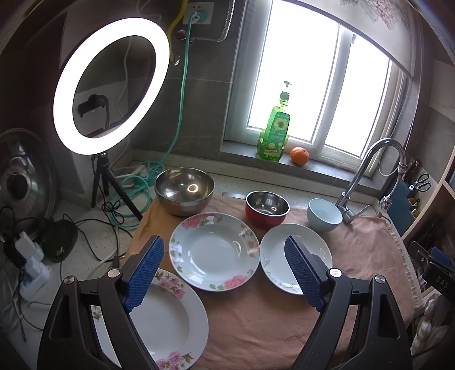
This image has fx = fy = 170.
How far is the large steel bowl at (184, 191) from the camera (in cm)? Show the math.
Actual size: about 13.5 cm
Edge pixels: (155, 191), (213, 191)
Apparent size = 213 - 155 = 58 px
Distance from the camera = focal length * actual size / apparent size = 170 * 13.5 / 58 = 39.6 cm
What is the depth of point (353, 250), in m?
0.383
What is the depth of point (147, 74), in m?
0.441
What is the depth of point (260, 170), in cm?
62.0
